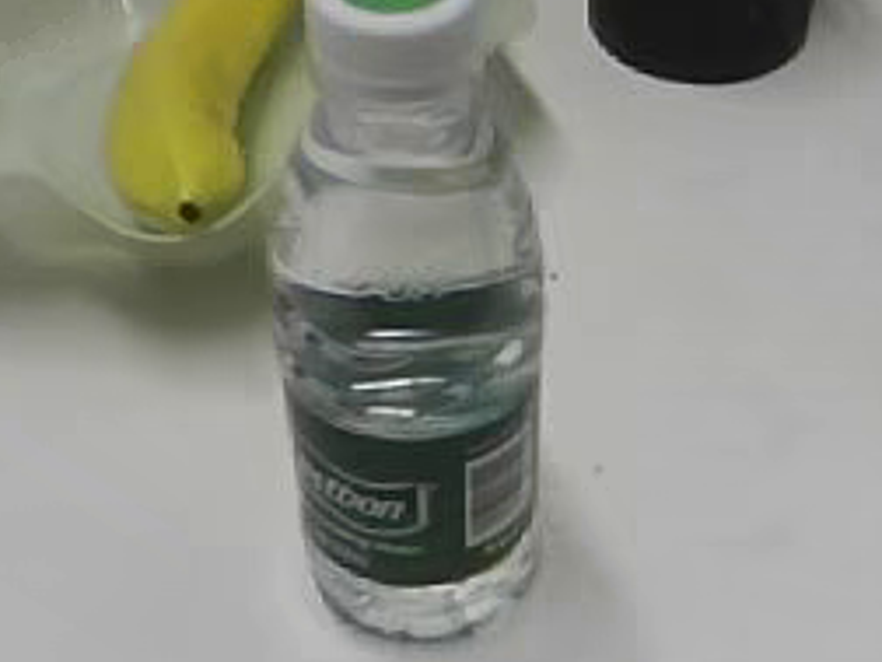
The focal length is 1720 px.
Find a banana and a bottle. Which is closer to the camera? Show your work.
Banana: pixel (173, 120), depth ≈ 46.9 cm
Bottle: pixel (407, 260), depth ≈ 33.6 cm
Compare the depths: 33.6 < 46.9
Closer: bottle
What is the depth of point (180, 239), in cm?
44.5
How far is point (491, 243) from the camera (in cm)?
34.2
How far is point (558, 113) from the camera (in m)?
0.568
